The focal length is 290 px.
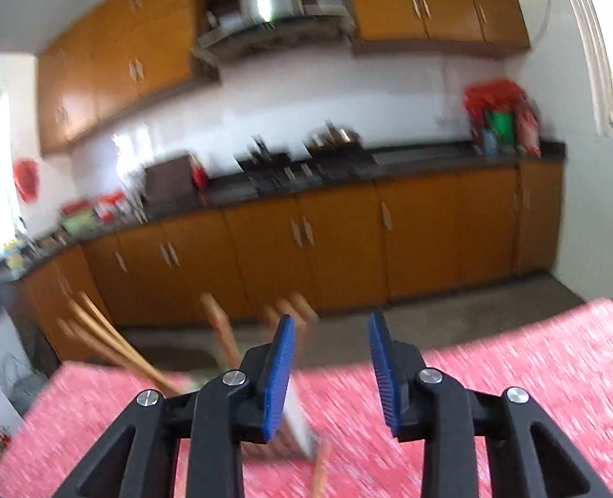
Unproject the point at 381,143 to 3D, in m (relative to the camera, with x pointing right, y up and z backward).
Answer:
(0.475, 0.687, -1.770)

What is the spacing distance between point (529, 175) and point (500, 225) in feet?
1.108

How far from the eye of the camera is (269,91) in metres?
1.707

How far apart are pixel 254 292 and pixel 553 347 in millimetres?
1427

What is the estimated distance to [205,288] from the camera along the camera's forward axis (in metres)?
1.594

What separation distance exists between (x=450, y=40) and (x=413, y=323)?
1.613 m

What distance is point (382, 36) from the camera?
1.217 metres

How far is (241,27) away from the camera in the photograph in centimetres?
116.7

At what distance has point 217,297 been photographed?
1.610m

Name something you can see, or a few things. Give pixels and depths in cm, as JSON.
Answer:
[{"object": "holder", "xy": [302, 434], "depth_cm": 28.5}, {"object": "cloth", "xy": [547, 391], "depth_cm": 26.8}]

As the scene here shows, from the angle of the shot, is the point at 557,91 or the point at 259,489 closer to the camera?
the point at 259,489

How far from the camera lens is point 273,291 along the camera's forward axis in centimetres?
156.8

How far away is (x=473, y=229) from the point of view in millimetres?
1355

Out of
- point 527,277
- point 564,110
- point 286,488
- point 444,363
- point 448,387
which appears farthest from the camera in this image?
point 527,277

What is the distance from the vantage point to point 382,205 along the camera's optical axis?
135.3 cm

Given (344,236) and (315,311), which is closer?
(344,236)

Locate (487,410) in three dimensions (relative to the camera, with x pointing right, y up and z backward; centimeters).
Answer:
(5.1, -4.8, -6.4)

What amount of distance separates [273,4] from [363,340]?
1.903 meters
